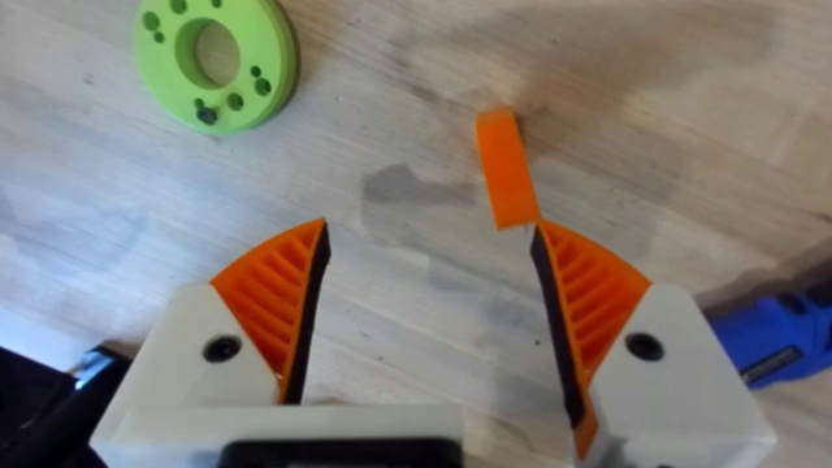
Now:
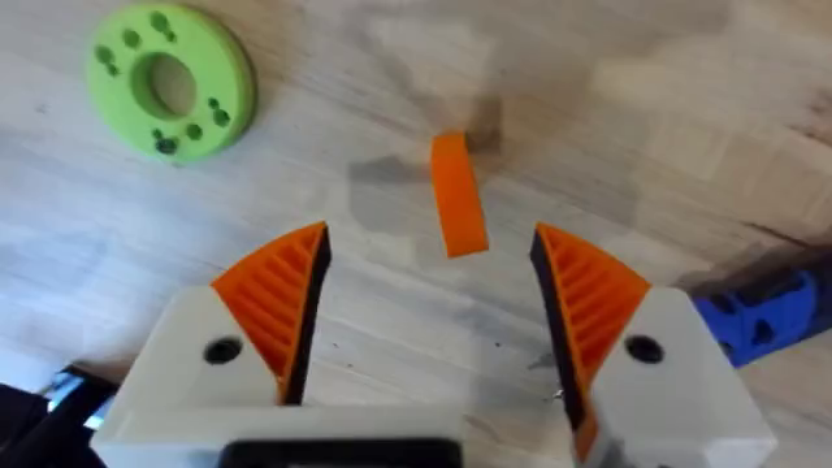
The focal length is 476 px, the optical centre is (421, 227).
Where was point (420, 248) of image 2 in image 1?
[459, 233]
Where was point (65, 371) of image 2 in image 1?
[96, 350]
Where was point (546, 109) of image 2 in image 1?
[600, 85]
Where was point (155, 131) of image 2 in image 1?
[196, 101]
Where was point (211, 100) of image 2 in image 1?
[253, 69]
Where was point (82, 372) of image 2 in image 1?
[112, 352]
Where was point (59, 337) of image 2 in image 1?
[91, 314]
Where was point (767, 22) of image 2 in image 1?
out of view
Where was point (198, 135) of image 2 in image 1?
[239, 105]
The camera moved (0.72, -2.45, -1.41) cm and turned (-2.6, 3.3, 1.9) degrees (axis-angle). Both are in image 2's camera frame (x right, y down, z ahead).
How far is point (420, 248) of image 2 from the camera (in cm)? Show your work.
In image 1: (459, 233)
Lens distortion: small
With the camera's turn undone = (459, 233) rotated by (2.6, -3.3, -1.9) degrees = (431, 211)
Parallax in y = 211 - 248 = -37 px
Pixels from centre = 211 - 227 = -16 px
Depth = (focal length · move down - pixels from centre · move ahead) / parallax = (476 · (-2.45) - (-16) · (-1.41)) / (-37) = (-1166.2 - 22.56) / (-37) = -1188.76 / (-37) = 32.1 cm
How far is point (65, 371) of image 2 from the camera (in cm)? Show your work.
In image 1: (96, 350)
Lens distortion: small
With the camera's turn undone = (96, 350) rotated by (2.6, -3.3, -1.9) degrees = (62, 343)
Parallax in y = 343 - 371 = -28 px
Pixels from centre = 343 - 227 = 116 px
Depth = (focal length · move down - pixels from centre · move ahead) / parallax = (476 · (-2.45) - 116 · (-1.41)) / (-28) = (-1166.2 - (-163.56)) / (-28) = -1002.64 / (-28) = 35.8 cm
